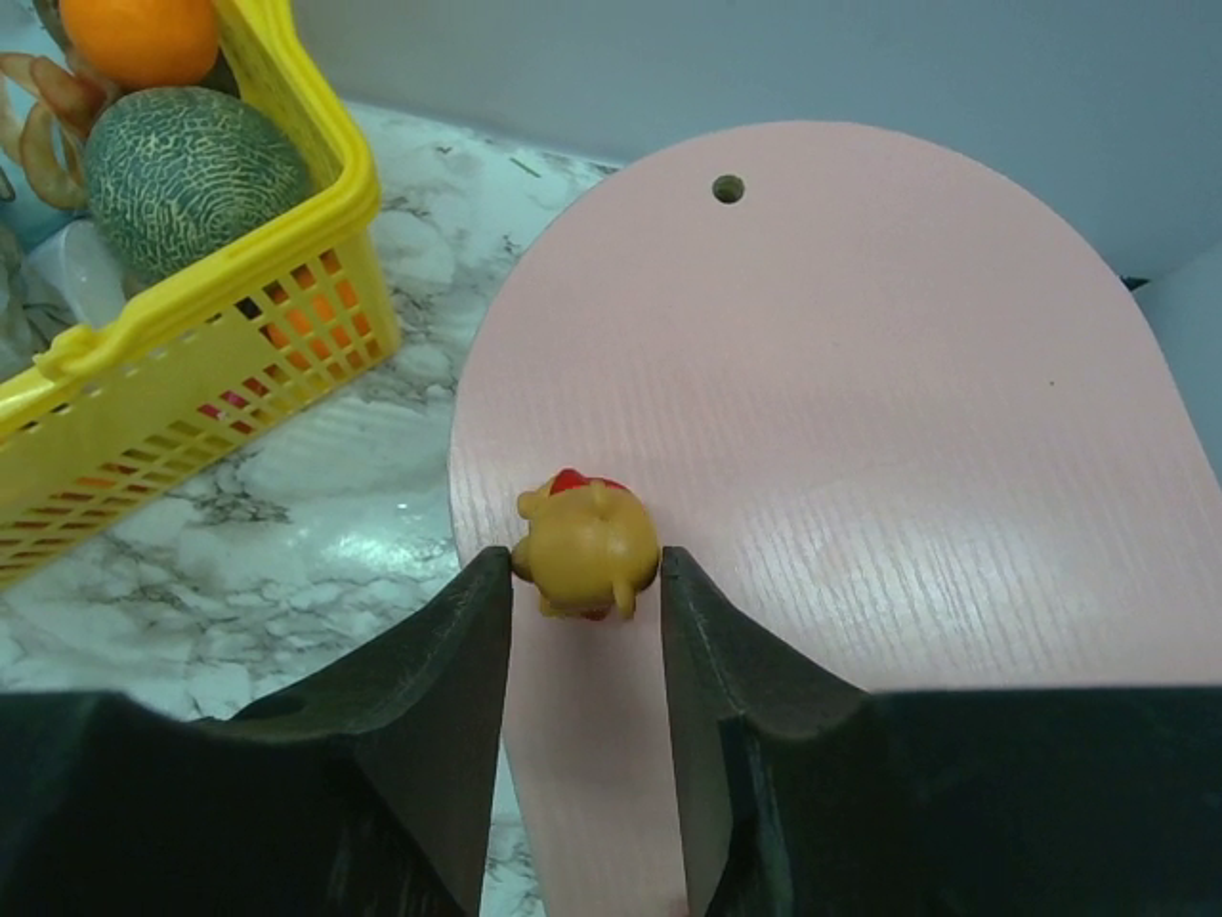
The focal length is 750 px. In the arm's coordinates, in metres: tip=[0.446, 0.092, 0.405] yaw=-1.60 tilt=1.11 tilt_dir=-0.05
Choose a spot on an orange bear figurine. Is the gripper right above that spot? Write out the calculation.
Orange bear figurine: at (587, 553)
Where the gripper would land: (585, 561)
Gap right in the picture: about 0.000 m
Gap up in the picture: about 0.000 m
Picture right, in the arm's axes = (cos(yaw), sin(yaw)) = (cos(-1.60), sin(-1.60)) = (-0.029, -1.000)
Picture up, in the arm's axes = (-sin(yaw), cos(yaw)) = (1.000, -0.029)
Move = gap right * picture right + gap up * picture up = 0.000 * (-0.029, -1.000) + 0.000 * (1.000, -0.029) = (0.000, 0.000) m
Goal = tip + move = (0.446, 0.092) + (0.000, 0.000) = (0.446, 0.092) m
Distance to move = sqrt(0.000^2 + 0.000^2) = 0.000 m
Lined up (within 0.02 m)? 0.000 < 0.02, so yes
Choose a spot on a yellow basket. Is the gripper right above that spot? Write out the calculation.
Yellow basket: at (264, 325)
Where the gripper would land: (585, 561)
Gap right in the picture: about -0.171 m
Gap up in the picture: about 0.151 m
Picture right, in the arm's axes = (cos(yaw), sin(yaw)) = (cos(-1.60), sin(-1.60)) = (-0.029, -1.000)
Picture up, in the arm's axes = (-sin(yaw), cos(yaw)) = (1.000, -0.029)
Move = gap right * picture right + gap up * picture up = -0.171 * (-0.029, -1.000) + 0.151 * (1.000, -0.029) = (0.156, 0.167) m
Goal = tip + move = (0.446, 0.092) + (0.156, 0.167) = (0.602, 0.259) m
Distance to move = sqrt(0.156^2 + 0.167^2) = 0.229 m
Lined up (within 0.02 m)? 0.229 >= 0.02, so no
